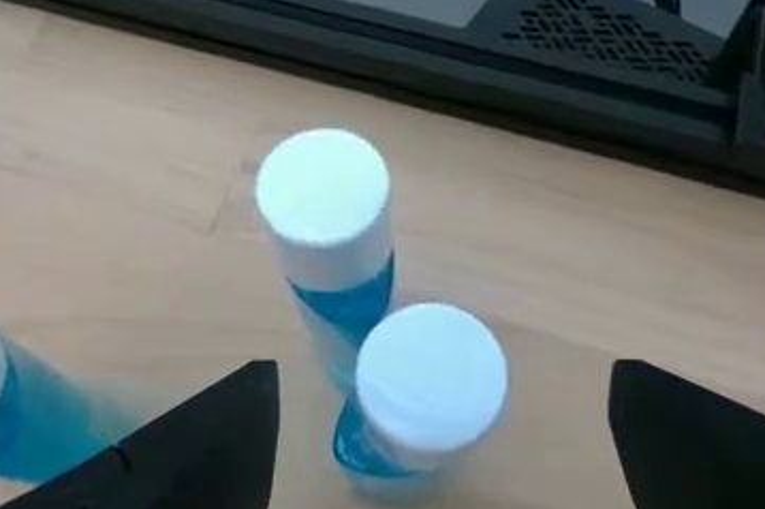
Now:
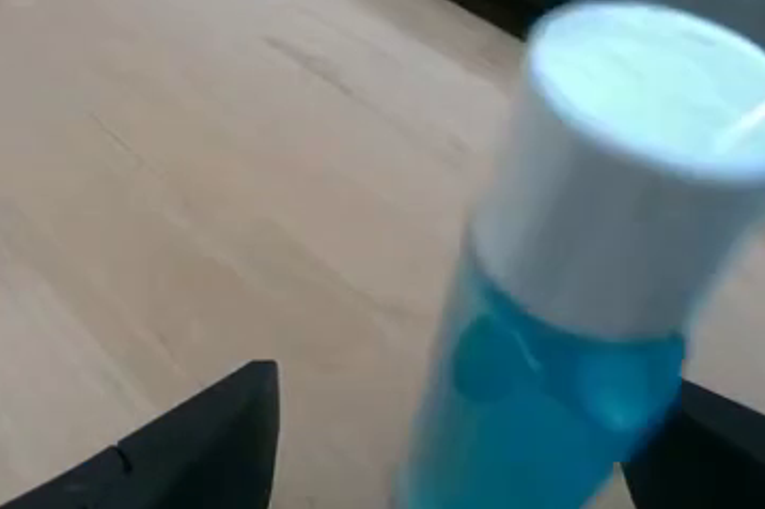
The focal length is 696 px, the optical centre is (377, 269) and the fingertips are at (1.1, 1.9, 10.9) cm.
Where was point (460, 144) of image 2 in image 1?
[32, 152]
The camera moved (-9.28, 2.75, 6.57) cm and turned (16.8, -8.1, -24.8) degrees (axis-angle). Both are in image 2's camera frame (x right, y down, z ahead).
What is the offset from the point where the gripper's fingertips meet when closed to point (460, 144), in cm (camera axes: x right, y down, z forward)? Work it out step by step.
Match in image 1: (32, 152)
Lens distortion: small
With the camera's turn undone = (32, 152) rotated by (-16.8, 8.1, 24.8) degrees = (185, 249)
Shift in x = 185 - 460 = -275 px
Pixels from centre = 185 - 377 = -192 px
Depth = (focal length · move right - pixels from centre · move ahead) / shift = (696 · (-9.28) - (-192) · 6.57) / (-275) = (-6458.88 - (-1261.44)) / (-275) = -5197.44 / (-275) = 18.9 cm
Right of the camera = (x - centre x) · depth / focal length = (460 - 377) · 18.9 / 696 = 2.3 cm
Down from the camera = (y - centre y) · depth / focal length = (144 - 269) · 18.9 / 696 = -3.4 cm
Offset = (right, down, depth) - fingertips = (2.3, -3.4, 18.9) - (1.1, 1.9, 10.9) = (1.2, -5.3, 8.0) cm
Would closing now pinch that exact spot? no
